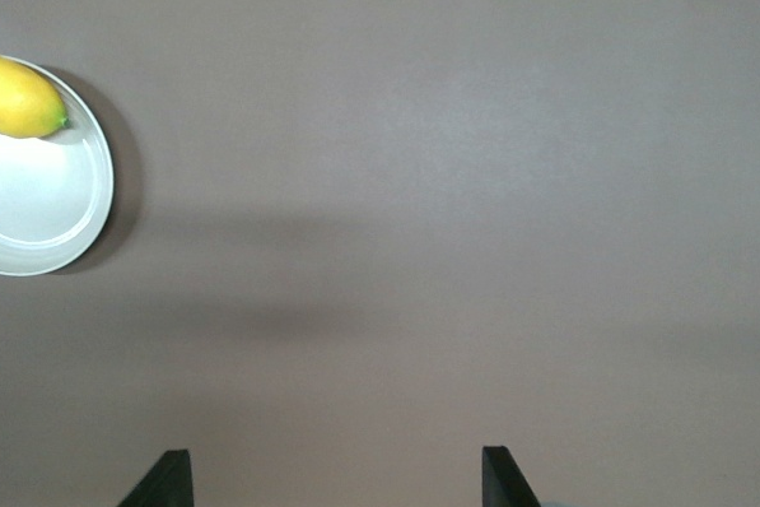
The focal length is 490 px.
gap between jaw tips and the lemon? Report lengths in millimeters.
Answer: 428
